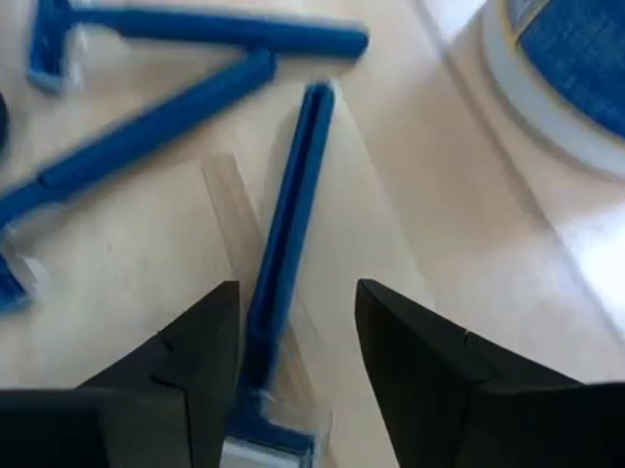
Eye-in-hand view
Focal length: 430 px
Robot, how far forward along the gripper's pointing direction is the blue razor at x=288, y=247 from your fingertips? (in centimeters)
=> Approximately 1.7 centimeters.
